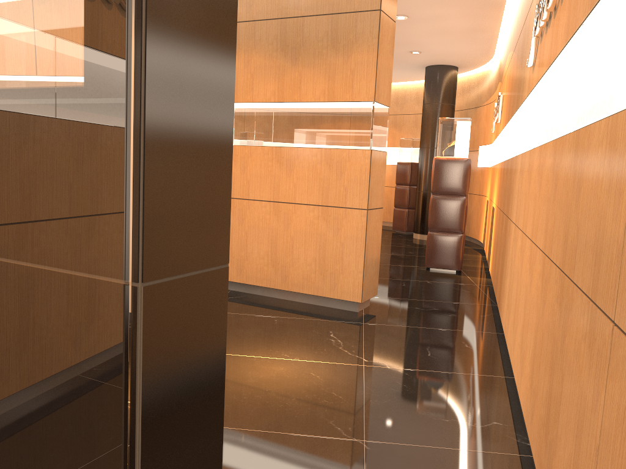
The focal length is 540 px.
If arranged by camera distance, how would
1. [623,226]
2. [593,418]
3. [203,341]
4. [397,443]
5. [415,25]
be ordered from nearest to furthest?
[623,226] < [593,418] < [203,341] < [397,443] < [415,25]

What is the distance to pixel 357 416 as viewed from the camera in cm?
281

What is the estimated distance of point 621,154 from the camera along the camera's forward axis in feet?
4.41

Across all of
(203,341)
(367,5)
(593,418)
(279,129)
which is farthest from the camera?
(279,129)

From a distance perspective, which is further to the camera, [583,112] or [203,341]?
[583,112]

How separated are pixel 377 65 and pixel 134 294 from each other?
3643 mm

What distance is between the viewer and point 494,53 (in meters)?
8.97

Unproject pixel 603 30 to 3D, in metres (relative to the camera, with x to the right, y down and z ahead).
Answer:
(0.90, -0.63, 1.68)

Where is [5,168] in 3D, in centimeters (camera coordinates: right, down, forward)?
(-57, -12, 101)

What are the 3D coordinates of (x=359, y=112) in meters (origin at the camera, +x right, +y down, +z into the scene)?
(0.40, -1.05, 4.66)

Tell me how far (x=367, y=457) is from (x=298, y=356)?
131 cm

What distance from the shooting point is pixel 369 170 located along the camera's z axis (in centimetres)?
466

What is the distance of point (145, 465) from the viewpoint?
1.51 metres

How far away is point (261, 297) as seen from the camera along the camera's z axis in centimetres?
526

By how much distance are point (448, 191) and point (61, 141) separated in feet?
20.7

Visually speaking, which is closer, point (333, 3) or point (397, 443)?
point (397, 443)

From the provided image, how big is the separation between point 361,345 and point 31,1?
10.8 ft

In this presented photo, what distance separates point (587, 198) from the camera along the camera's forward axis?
5.49 feet

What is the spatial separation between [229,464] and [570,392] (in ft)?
4.57

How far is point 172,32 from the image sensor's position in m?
1.44

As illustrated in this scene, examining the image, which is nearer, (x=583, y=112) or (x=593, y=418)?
(x=593, y=418)

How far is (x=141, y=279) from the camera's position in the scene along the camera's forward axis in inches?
56.5

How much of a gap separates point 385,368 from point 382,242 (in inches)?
254
